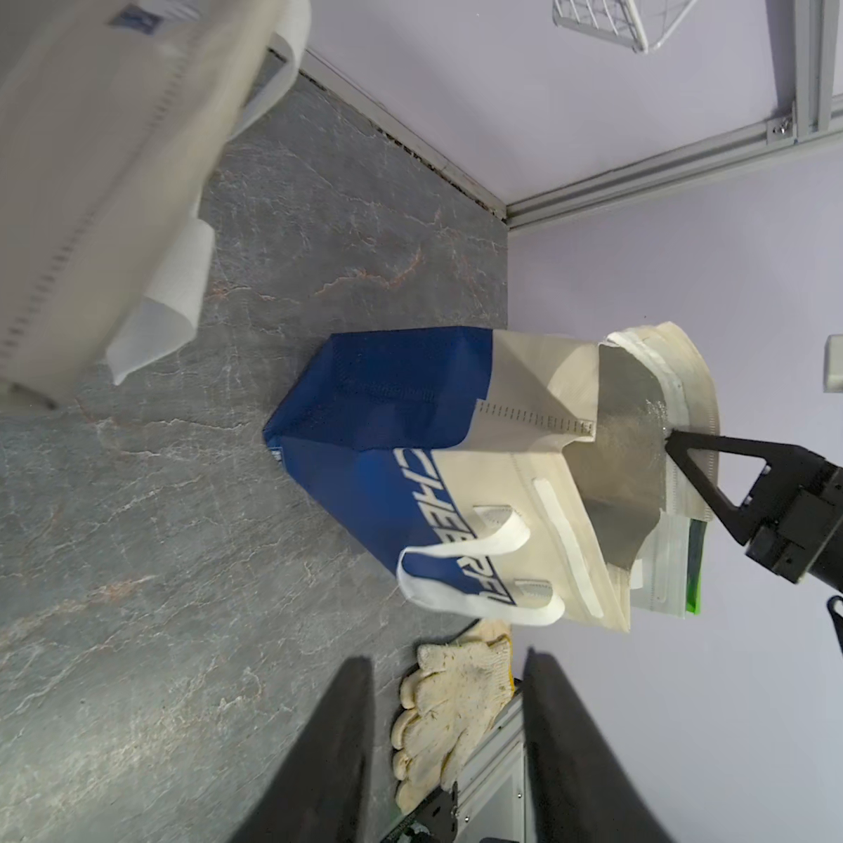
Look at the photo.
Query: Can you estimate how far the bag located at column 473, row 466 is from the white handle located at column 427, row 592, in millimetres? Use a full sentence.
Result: The distance separating the white handle located at column 427, row 592 and the bag located at column 473, row 466 is roughly 103 mm.
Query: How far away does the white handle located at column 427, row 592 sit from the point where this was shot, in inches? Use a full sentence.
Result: From the viewpoint of this photo, the white handle located at column 427, row 592 is 12.3 in away.
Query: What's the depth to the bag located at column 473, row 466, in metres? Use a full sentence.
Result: The z-distance from the camera to the bag located at column 473, row 466 is 0.256 m.
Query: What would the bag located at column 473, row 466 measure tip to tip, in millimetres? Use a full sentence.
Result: From one end to the other, the bag located at column 473, row 466 is roughly 319 mm.
